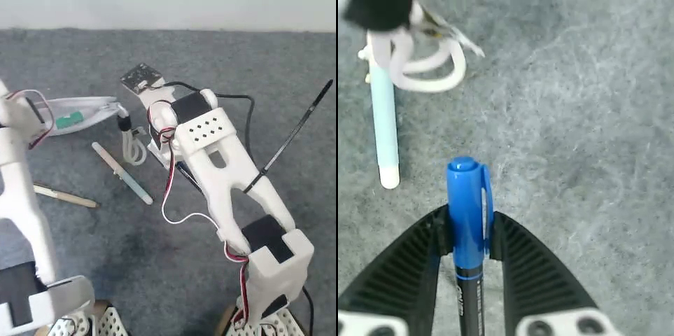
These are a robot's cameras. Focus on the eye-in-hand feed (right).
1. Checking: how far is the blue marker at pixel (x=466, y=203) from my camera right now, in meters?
0.115
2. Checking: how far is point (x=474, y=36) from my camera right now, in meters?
0.182
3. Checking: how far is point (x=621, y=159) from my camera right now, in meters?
0.207
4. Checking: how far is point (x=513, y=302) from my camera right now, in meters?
0.087
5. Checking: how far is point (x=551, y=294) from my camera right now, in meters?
0.088
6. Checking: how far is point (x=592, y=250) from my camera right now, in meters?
0.222
